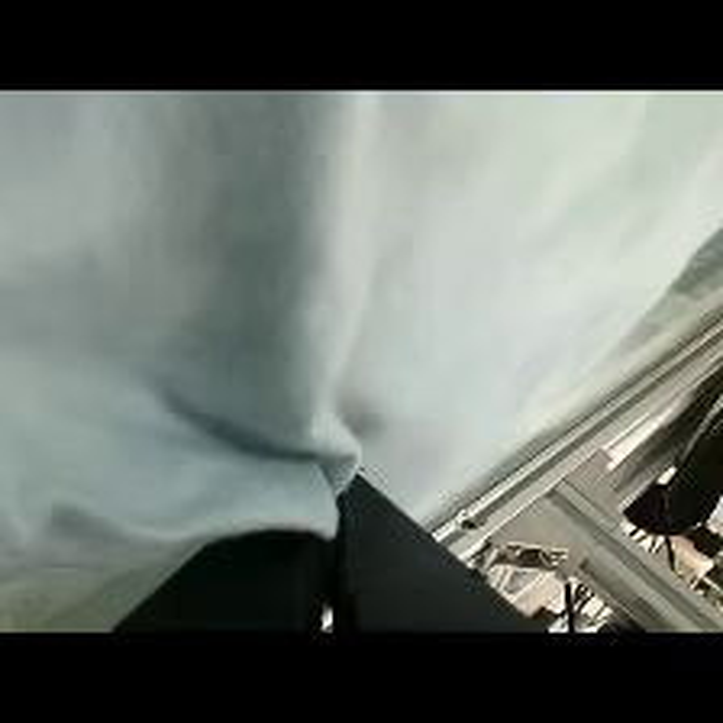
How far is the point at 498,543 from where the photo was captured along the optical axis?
0.970 ft

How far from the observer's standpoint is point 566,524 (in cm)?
30.6

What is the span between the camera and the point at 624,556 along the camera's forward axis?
0.298 meters

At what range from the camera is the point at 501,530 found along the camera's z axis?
0.979 ft

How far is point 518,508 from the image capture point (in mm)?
304

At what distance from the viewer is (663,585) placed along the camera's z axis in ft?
0.954

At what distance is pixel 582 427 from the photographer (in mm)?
330

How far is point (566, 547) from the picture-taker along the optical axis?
301mm
